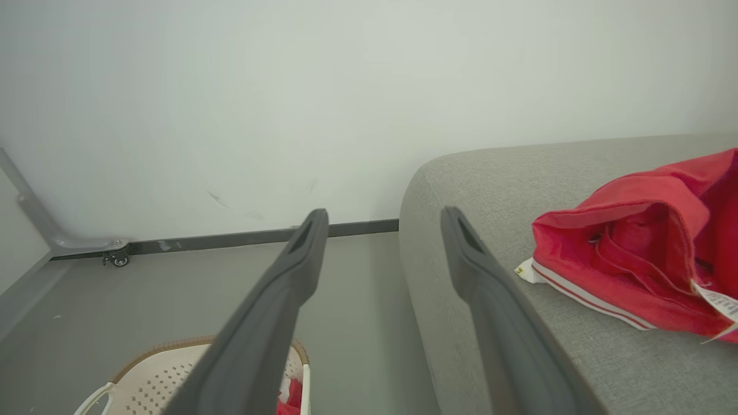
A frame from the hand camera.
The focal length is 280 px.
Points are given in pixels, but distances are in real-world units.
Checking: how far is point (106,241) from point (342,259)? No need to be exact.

71 cm

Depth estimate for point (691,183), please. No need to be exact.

18 cm

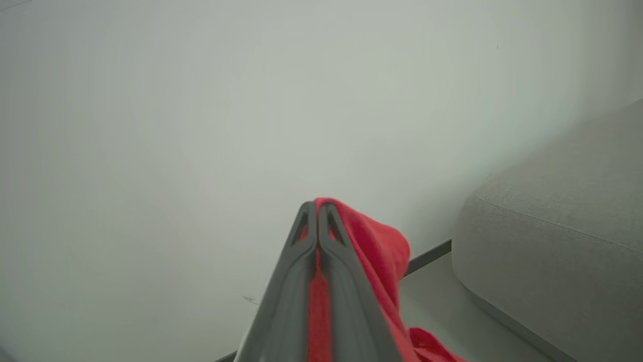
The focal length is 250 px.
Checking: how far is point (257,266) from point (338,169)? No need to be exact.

33 cm

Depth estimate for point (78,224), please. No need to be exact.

47 cm

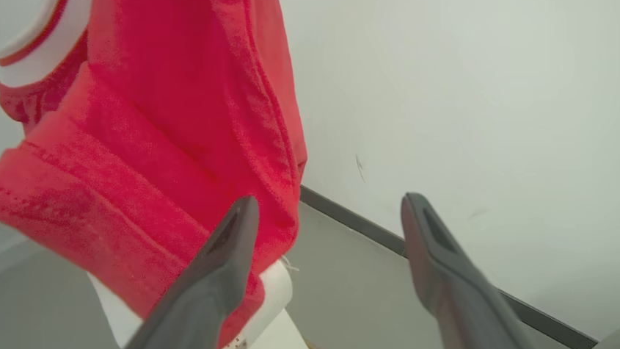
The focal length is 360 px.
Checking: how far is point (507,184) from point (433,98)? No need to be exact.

21 cm

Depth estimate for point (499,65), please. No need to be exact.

62 cm

